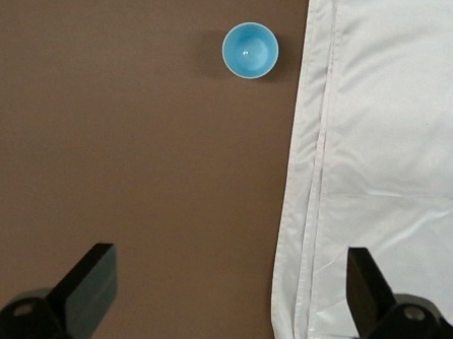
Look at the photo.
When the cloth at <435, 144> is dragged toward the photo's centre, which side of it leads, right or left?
left
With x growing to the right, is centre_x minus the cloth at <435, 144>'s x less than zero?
yes
